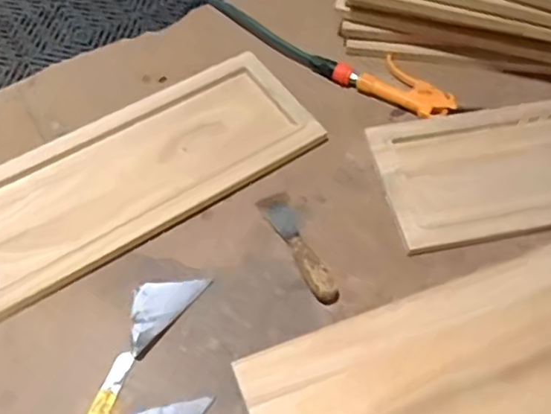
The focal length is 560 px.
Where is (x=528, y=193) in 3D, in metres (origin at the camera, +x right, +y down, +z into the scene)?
(0.304, -0.016, 0.689)

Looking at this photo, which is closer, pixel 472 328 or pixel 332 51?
pixel 472 328

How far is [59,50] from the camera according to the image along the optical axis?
1981mm

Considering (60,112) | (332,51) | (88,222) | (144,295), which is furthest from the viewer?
(332,51)

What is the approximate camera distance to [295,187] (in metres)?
0.706

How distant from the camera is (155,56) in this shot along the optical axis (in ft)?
2.690

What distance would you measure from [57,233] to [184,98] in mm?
249

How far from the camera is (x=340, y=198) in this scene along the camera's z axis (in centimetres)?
70.5

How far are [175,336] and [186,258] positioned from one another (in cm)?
9.5

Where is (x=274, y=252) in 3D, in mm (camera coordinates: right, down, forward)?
(-2, 53, 659)

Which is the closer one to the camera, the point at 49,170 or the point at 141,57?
the point at 49,170

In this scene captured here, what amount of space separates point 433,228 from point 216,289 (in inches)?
10.24

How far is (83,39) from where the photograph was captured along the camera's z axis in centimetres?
200.3

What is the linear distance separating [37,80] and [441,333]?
2.013ft

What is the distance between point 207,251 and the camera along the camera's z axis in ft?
2.180

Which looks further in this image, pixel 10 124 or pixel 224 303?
pixel 10 124

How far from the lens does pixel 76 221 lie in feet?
2.163

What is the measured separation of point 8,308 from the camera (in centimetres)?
58.4

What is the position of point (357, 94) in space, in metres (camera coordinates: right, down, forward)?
(0.114, -0.156, 0.792)

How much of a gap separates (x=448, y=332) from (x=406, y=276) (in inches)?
3.18

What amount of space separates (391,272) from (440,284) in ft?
0.181

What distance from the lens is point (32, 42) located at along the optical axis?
199.4cm

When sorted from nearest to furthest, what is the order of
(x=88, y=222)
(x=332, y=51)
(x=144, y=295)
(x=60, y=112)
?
(x=144, y=295)
(x=88, y=222)
(x=60, y=112)
(x=332, y=51)
